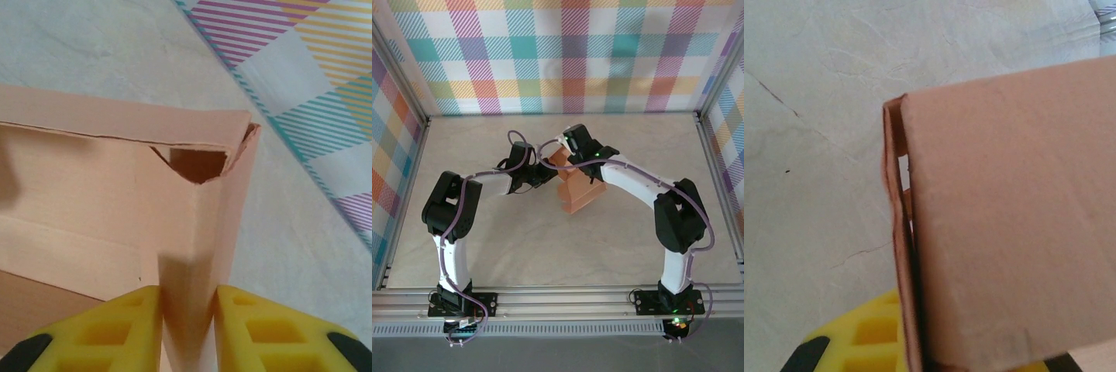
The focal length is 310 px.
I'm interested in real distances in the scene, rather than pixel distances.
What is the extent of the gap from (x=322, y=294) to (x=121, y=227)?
0.357m

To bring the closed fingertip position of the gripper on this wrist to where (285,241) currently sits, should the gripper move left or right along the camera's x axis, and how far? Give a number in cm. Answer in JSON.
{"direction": "right", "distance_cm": 12.2}

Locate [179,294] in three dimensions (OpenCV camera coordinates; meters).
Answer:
(-0.002, 0.029, 0.081)

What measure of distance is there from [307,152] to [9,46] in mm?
380

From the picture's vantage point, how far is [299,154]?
0.449 metres

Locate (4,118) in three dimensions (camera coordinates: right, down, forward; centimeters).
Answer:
(-5.2, -1.9, 8.7)

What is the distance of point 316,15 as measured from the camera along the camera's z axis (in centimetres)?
31.0

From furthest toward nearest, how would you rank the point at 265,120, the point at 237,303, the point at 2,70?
the point at 265,120, the point at 2,70, the point at 237,303

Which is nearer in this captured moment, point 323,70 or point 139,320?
point 139,320

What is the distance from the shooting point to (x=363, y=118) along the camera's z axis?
36.8cm

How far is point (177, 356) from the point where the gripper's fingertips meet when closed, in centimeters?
1.7

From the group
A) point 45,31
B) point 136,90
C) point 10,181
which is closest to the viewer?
point 10,181

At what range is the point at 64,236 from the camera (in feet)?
0.488

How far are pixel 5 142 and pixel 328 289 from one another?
420 millimetres

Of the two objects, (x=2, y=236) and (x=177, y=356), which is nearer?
(x=177, y=356)

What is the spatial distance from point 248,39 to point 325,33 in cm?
8.3

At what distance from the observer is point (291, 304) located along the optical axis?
14.10 inches

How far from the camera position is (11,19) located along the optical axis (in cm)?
23.0

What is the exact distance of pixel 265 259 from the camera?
0.347 m

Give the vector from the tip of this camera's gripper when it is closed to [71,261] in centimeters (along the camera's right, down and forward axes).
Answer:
(-5.9, 0.3, 6.2)

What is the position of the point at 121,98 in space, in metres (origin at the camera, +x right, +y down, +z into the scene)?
(-0.058, -0.079, 0.275)

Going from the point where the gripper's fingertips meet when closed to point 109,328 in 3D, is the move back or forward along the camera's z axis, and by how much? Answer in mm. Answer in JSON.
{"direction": "back", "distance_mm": 21}

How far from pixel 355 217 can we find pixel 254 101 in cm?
26.6

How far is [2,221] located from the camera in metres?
0.153

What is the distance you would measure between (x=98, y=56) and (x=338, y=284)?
41.9 centimetres

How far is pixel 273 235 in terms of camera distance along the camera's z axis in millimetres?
364

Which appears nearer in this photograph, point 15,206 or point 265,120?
point 15,206
